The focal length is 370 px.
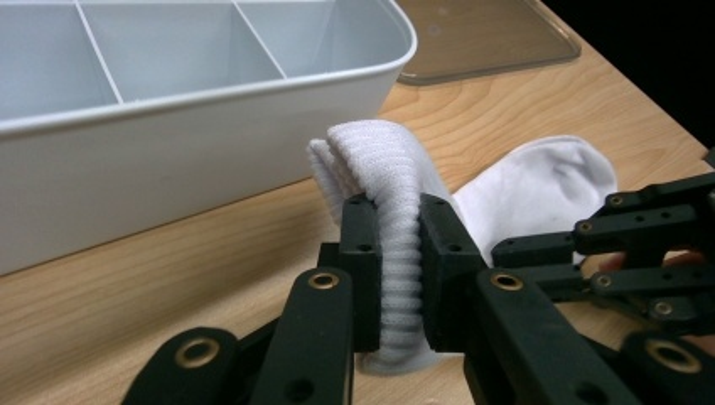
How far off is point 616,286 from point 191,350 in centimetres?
24.1

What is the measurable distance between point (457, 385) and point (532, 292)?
208 millimetres

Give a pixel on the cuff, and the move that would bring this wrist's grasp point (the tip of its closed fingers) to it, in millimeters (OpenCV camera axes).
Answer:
[398,213], offset (2, -4, -6)

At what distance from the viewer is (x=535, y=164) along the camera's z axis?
365 mm

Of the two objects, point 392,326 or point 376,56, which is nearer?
point 392,326

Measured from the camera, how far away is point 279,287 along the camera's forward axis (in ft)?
0.767

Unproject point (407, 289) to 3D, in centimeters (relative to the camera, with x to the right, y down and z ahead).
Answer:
(1.3, 2.2, 9.5)

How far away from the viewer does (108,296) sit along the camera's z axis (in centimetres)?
20.5

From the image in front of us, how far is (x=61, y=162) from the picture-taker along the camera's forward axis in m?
0.158

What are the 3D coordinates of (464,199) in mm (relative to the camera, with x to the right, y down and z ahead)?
(93, -3, 320)

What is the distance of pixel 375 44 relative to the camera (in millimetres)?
274

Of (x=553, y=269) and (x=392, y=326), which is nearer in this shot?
(x=392, y=326)

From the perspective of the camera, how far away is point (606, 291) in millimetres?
217

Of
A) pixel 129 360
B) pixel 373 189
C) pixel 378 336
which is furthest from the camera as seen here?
pixel 129 360

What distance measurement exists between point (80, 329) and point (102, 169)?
90 millimetres

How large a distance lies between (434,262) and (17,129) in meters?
0.160

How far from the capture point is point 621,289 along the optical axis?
0.214 meters

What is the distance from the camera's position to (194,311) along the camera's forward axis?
8.37 inches
